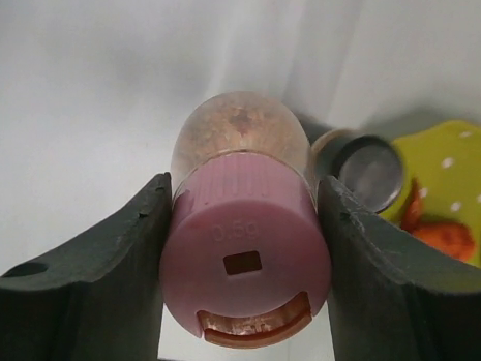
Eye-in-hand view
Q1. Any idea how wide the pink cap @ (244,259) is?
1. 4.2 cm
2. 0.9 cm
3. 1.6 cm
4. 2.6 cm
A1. 1.

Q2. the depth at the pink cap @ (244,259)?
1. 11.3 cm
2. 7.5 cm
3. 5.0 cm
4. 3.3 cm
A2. 1.

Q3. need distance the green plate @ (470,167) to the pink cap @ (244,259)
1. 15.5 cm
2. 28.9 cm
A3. 2.

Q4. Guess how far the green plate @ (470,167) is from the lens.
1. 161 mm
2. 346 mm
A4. 2.

